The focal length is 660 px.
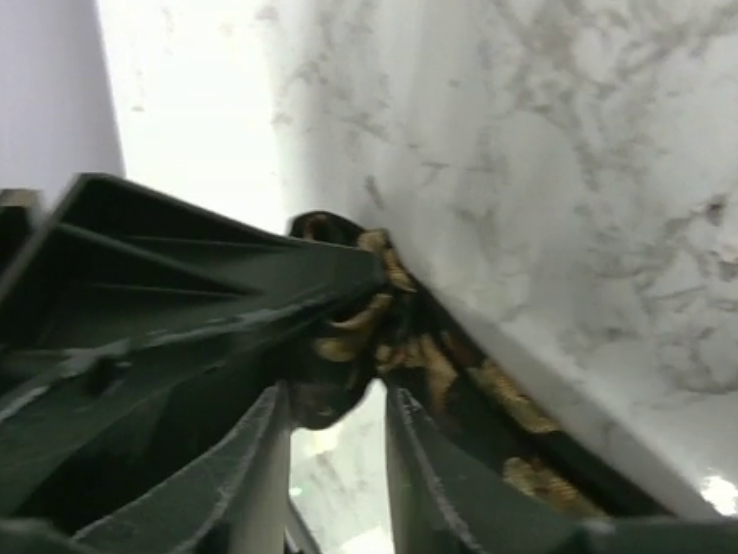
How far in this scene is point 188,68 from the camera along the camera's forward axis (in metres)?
0.30

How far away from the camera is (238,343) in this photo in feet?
0.49

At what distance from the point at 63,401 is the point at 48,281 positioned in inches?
1.49

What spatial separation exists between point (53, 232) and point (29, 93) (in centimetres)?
40.9

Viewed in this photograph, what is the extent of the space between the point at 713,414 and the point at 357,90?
0.12 meters

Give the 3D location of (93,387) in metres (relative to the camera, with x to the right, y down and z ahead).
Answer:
(-0.053, 0.021, 0.124)

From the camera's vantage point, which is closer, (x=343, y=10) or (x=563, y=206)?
(x=563, y=206)

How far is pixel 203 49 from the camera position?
28.0 centimetres

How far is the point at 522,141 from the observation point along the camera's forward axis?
0.432 ft

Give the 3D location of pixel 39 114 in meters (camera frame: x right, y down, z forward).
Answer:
(-0.253, -0.125, 0.501)

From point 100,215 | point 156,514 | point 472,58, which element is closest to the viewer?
point 156,514

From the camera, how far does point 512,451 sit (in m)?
0.15

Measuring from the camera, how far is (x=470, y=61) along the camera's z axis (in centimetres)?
13.9

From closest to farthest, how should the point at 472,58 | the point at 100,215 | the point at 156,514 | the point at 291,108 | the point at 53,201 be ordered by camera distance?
the point at 156,514 < the point at 472,58 < the point at 100,215 < the point at 291,108 < the point at 53,201

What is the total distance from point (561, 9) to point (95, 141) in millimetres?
494

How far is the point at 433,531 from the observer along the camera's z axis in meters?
0.07

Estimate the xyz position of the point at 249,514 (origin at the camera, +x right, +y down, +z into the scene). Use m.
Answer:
(-0.015, 0.030, 0.082)

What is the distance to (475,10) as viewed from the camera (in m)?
0.13

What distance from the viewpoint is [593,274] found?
0.12 meters

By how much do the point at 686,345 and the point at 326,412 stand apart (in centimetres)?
9.8

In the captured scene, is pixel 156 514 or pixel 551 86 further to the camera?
pixel 551 86

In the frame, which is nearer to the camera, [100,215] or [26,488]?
[26,488]

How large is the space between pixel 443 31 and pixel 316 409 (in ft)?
0.33
